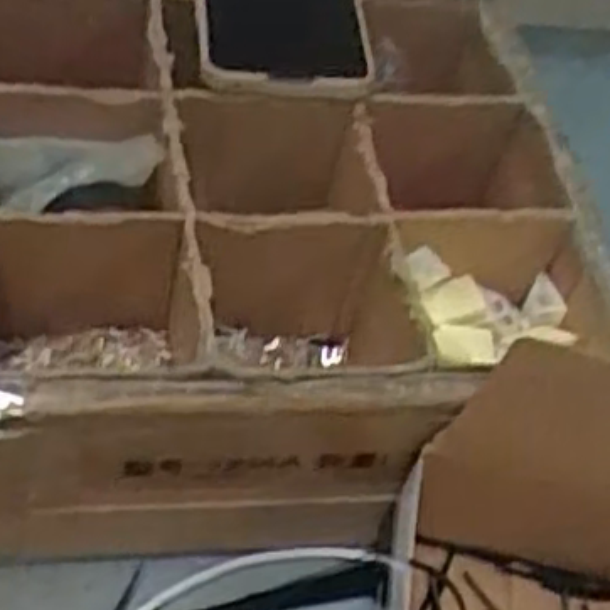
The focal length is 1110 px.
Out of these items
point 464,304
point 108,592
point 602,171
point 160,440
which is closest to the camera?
point 160,440

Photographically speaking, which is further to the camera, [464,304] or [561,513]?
[464,304]

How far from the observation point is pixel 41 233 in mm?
426

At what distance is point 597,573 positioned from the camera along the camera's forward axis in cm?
46.7

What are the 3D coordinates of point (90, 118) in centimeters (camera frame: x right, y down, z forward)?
(-9.2, -8.0, 47.7)

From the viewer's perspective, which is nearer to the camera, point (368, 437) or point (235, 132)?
point (368, 437)

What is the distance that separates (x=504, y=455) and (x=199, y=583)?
0.131 meters

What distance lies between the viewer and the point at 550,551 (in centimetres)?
46.1

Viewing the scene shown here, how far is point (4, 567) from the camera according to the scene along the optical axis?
432mm

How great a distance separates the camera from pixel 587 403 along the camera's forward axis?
0.393 m

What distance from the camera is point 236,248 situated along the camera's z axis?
452 millimetres

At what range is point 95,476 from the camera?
0.401 meters

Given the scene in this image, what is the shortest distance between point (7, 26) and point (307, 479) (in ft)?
0.868

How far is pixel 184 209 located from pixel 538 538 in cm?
19.4

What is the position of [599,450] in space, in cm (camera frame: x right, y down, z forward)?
(10.5, 5.3, 40.9)

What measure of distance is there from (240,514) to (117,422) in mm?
83

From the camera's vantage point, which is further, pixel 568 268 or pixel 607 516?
pixel 568 268

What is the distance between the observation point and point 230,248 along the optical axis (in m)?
0.451

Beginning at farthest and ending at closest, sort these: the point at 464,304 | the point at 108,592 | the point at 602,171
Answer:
the point at 602,171
the point at 464,304
the point at 108,592

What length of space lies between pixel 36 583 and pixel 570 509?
0.212 meters

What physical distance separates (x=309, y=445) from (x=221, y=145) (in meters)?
0.159

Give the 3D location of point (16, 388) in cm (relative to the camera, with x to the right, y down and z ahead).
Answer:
(-9.8, 2.8, 36.9)

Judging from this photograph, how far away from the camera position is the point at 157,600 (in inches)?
17.00
